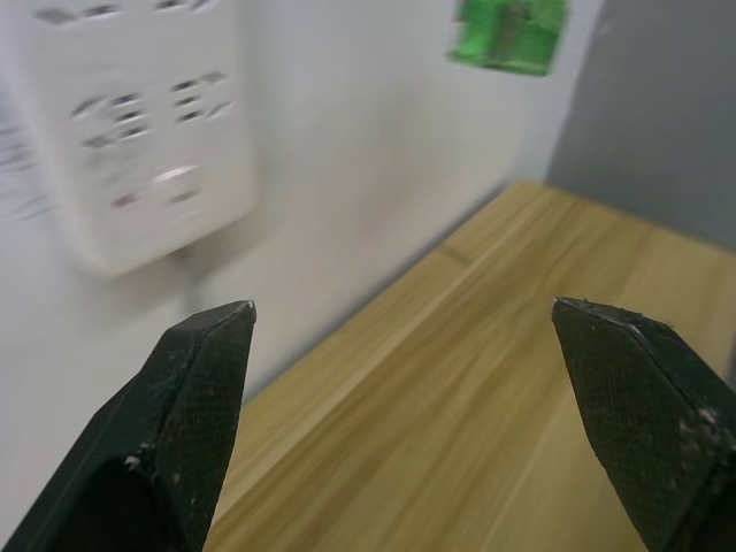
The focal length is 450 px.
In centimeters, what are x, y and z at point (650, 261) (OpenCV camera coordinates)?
(28.8, -1.3, 45.1)

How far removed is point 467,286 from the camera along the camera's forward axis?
436 millimetres

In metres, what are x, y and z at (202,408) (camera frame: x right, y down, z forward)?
(-0.025, 0.021, 0.070)

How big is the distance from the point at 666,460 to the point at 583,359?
27 mm

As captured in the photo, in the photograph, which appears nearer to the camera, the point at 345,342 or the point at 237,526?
the point at 237,526

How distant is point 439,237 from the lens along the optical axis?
0.51m

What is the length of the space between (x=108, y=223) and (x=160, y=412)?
0.472ft

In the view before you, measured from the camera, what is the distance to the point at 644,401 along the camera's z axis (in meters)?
0.07

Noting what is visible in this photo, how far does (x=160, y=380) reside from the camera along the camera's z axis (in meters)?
0.07

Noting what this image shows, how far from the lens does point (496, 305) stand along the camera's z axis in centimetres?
41.5

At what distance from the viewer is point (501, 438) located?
0.32 metres

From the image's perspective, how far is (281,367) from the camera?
390 mm

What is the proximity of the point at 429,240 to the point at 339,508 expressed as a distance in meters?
0.29

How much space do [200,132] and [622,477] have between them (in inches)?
7.30

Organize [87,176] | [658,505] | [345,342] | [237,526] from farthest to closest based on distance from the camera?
[345,342], [237,526], [87,176], [658,505]

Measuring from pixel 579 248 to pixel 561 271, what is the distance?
1.86 inches

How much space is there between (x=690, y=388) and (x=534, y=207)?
0.51m

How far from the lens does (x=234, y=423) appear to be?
0.279 feet

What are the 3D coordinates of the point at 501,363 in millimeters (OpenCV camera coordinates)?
(113, 72, 368)

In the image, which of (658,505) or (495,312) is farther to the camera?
(495,312)

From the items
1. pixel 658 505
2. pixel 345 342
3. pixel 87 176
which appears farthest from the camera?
pixel 345 342

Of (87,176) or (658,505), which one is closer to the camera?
(658,505)

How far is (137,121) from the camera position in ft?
0.56
